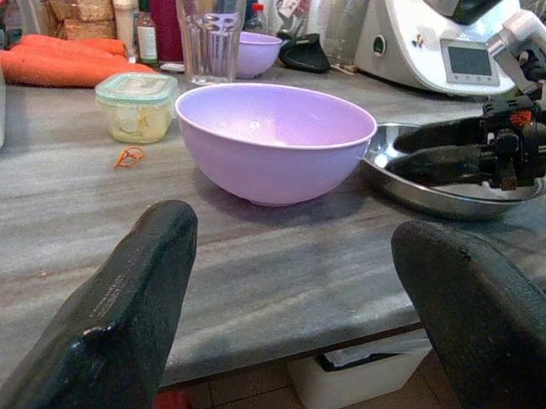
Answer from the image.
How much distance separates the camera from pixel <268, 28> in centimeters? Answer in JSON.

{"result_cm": 71.2}

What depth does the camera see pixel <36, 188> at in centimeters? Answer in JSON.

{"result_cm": 24.5}

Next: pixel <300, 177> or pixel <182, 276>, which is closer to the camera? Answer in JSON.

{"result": "pixel <182, 276>"}

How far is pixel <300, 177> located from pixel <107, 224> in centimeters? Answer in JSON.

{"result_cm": 12.6}

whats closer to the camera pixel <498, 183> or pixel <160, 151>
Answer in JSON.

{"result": "pixel <498, 183>"}

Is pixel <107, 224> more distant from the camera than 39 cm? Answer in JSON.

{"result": false}

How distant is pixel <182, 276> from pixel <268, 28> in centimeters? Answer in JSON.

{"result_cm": 73.1}

